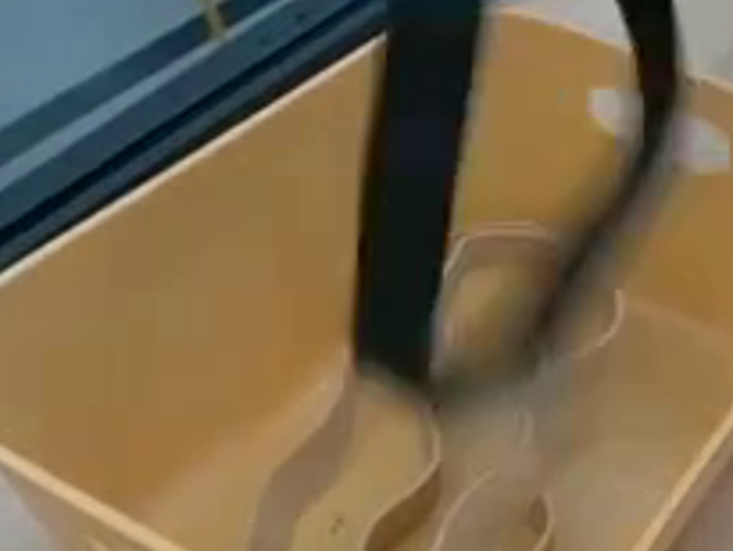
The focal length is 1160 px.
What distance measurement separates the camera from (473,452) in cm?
31.5

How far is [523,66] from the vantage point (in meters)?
0.36

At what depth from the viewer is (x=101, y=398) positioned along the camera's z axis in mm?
293

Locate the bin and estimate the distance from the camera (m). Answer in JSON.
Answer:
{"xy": [173, 366], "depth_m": 0.311}

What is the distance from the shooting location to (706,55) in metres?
0.49

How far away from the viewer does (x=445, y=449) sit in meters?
0.32

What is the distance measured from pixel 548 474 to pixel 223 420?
0.286ft

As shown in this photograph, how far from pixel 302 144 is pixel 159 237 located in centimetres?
5.1

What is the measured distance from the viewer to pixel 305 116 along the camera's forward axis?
32.5cm

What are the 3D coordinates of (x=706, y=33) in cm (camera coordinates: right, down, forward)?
(14.7, -10.7, 50.3)

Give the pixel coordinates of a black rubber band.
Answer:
(423, 134)

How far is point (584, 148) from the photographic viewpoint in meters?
0.36

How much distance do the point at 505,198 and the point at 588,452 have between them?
9.5cm

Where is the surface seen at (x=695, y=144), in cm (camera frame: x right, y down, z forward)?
(9.5, -3.9, 33.3)

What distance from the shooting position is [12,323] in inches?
10.52

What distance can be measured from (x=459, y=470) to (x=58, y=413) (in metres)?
0.10
